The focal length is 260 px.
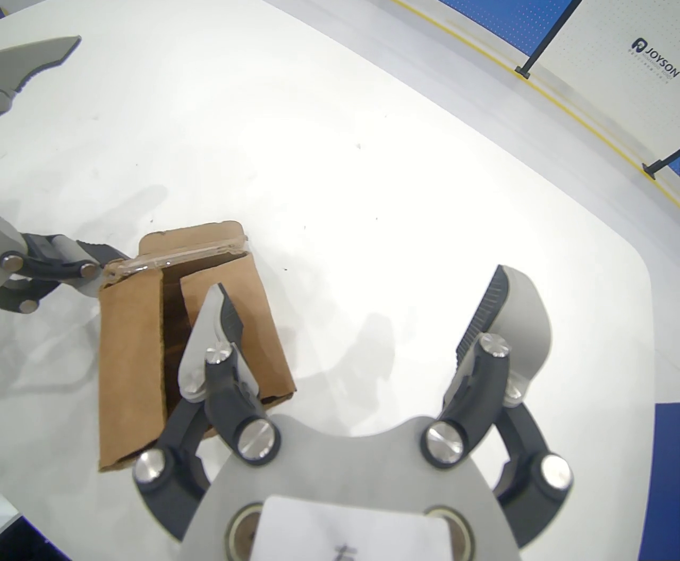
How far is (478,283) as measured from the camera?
27.2 centimetres

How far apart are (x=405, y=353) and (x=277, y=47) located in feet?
1.462

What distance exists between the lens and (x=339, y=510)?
45 millimetres

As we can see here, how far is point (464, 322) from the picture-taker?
24.7cm

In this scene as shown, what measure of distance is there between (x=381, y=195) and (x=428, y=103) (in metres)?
0.223

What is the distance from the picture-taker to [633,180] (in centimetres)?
201.7

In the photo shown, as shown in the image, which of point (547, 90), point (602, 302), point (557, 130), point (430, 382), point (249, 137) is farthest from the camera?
point (547, 90)

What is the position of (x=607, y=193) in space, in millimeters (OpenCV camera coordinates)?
(1876, -527, 1778)

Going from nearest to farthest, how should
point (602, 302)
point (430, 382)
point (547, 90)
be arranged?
point (430, 382) < point (602, 302) < point (547, 90)

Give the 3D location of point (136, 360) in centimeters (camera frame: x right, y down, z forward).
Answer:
(-9.9, 4.4, 11.0)

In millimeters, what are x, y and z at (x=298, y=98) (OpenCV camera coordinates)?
(-65, -215, 319)

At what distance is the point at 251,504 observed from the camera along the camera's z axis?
4.7cm

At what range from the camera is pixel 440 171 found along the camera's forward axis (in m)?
0.332

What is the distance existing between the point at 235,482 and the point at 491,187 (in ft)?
1.305

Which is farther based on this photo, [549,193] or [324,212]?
[549,193]

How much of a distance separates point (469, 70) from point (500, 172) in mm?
2279

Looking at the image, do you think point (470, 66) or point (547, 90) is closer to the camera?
point (470, 66)

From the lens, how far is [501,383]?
0.072 metres

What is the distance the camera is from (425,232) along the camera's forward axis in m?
0.282

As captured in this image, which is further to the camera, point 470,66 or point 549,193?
point 470,66

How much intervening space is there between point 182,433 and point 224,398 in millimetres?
18

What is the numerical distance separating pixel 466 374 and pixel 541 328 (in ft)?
0.089

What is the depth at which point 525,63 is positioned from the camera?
2194 millimetres
